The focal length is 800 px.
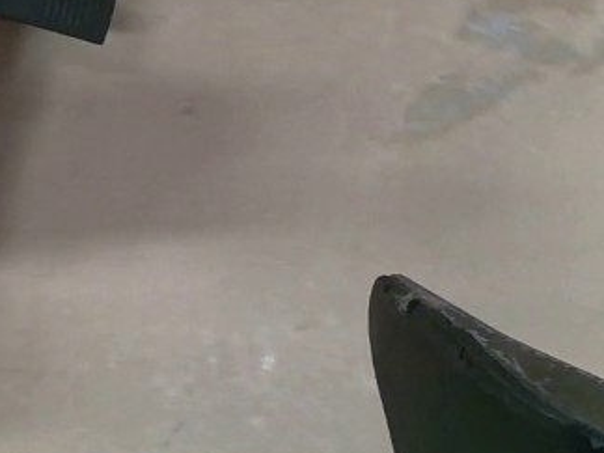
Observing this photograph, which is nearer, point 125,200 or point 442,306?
point 442,306

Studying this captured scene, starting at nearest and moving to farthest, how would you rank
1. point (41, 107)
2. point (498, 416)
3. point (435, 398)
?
point (498, 416) → point (435, 398) → point (41, 107)

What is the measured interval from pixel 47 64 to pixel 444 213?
10.5cm

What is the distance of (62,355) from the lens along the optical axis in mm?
191

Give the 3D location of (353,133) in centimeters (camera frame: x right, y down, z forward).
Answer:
(1.2, -2.3, 19.9)

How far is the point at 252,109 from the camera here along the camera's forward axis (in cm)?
19.0

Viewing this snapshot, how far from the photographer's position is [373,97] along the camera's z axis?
0.198 meters

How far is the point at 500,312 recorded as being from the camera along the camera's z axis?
0.224 meters

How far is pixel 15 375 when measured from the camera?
0.189 m

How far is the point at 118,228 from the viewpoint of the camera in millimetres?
188

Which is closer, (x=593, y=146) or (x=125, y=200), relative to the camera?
(x=125, y=200)

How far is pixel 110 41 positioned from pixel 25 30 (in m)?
0.019

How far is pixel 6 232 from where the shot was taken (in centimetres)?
18.0

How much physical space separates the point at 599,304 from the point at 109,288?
0.131m

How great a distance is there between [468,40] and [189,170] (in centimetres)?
7.6

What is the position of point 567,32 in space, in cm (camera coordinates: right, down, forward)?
(6.5, -4.9, 20.9)

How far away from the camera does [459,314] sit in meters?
0.128

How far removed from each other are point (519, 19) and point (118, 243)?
0.368ft

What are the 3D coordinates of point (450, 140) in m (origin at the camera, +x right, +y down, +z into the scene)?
(0.036, -0.022, 0.207)

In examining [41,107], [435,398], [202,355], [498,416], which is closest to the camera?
[498,416]

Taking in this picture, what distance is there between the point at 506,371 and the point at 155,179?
0.350ft

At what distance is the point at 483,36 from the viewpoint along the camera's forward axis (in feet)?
0.665

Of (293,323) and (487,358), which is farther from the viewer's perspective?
(293,323)
